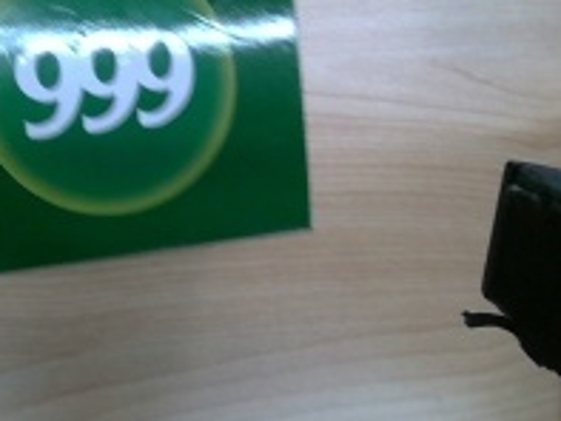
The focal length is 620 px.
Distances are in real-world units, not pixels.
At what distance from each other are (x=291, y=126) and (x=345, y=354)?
122 millimetres

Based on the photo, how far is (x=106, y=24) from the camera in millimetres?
120

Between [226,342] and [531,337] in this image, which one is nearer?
[531,337]

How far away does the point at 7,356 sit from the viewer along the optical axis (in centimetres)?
19.2

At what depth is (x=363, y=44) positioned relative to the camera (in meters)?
0.223

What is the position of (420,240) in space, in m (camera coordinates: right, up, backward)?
(0.049, -0.011, -0.239)

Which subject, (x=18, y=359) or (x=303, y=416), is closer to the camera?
(x=18, y=359)

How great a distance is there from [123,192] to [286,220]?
0.037 m

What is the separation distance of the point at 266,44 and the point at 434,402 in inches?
6.65

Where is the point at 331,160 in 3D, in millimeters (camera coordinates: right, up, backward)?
(17, 18, -224)

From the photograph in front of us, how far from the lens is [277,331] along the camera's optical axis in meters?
0.224

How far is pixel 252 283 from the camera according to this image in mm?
218

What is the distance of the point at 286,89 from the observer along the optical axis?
0.134 meters

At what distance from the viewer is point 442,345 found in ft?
0.809

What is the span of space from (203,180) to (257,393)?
0.384 feet

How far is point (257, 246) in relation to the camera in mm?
218

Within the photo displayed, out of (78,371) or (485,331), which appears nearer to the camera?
(78,371)

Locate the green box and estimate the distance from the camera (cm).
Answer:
(89, 78), 12.0 cm
